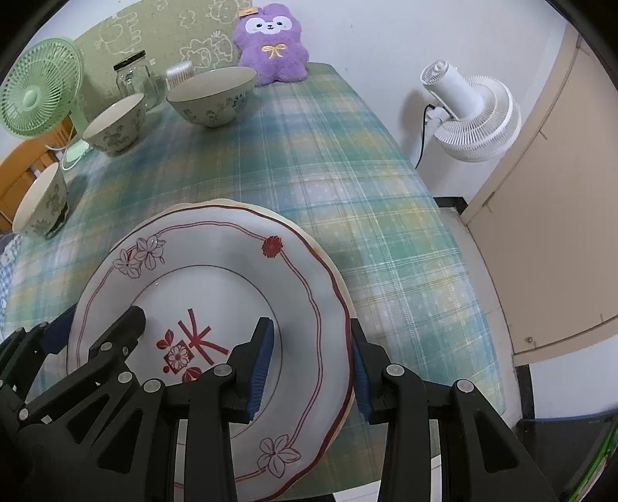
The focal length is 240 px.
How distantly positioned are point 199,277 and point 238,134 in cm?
22.1

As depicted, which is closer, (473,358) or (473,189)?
(473,358)

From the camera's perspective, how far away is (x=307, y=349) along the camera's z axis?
10.6 cm

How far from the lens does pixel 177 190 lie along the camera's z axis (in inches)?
8.87

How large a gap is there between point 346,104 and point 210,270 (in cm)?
33.7

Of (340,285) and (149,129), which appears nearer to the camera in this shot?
(340,285)

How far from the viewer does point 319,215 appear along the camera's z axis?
213 millimetres

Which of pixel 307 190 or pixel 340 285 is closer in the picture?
pixel 340 285

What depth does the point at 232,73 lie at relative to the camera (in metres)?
0.254

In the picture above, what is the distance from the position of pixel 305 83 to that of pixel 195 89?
205 millimetres

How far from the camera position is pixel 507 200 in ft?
2.543

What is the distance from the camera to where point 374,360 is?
84 millimetres

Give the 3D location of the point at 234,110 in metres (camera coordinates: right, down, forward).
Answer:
(-0.093, -0.196, 0.247)

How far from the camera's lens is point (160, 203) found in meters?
0.218

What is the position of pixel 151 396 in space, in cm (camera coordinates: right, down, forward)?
(-5.1, 4.3, 5.7)

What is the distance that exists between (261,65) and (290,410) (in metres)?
0.481

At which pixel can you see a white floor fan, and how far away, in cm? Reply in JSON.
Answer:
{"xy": [471, 115], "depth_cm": 38.8}

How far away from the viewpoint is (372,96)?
1.762 ft
